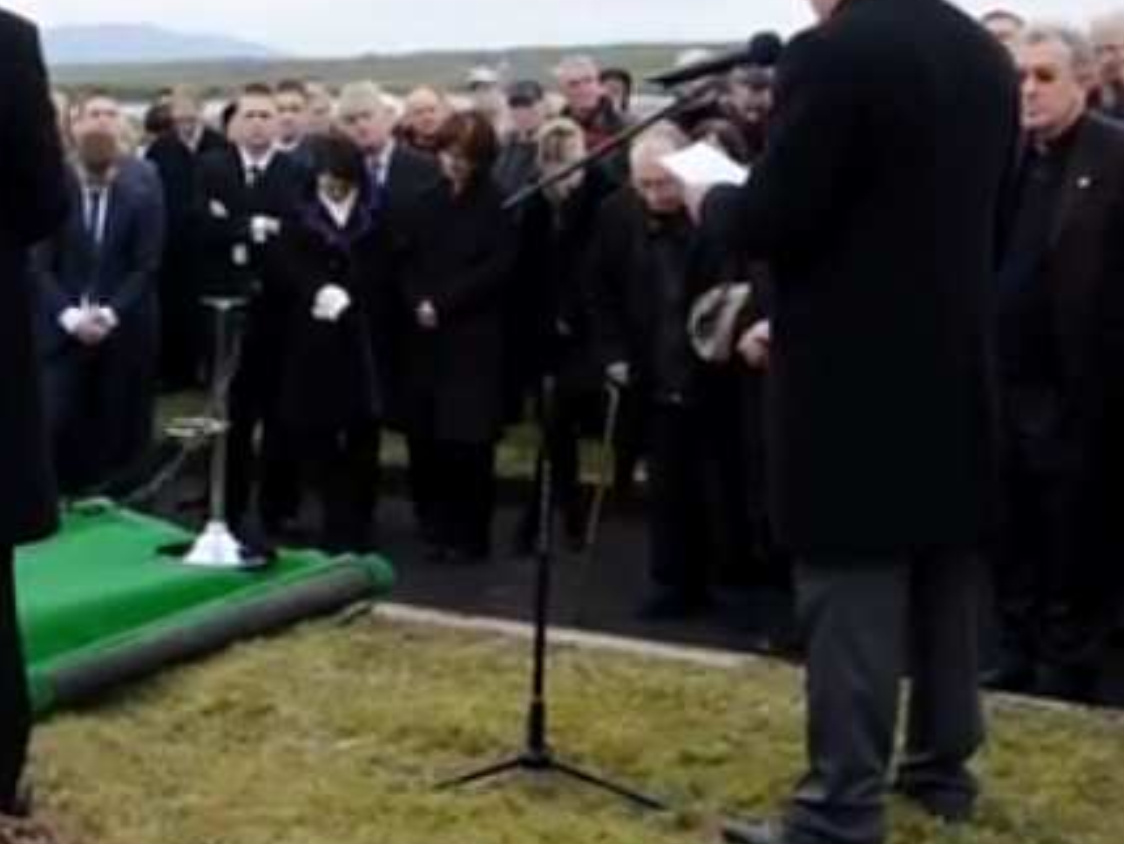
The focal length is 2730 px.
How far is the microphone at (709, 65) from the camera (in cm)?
606.2
